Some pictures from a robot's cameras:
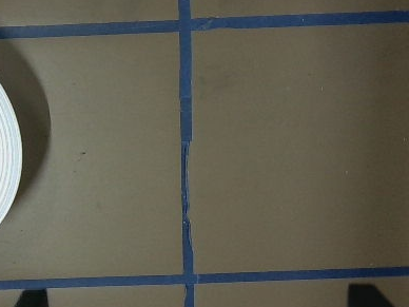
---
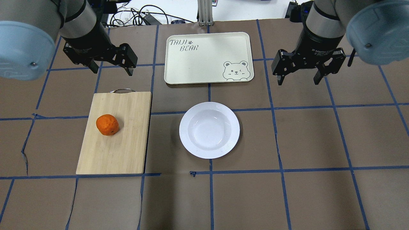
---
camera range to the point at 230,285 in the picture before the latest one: 48.4 cm.
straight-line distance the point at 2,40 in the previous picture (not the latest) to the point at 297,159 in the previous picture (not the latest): 27.9 cm.
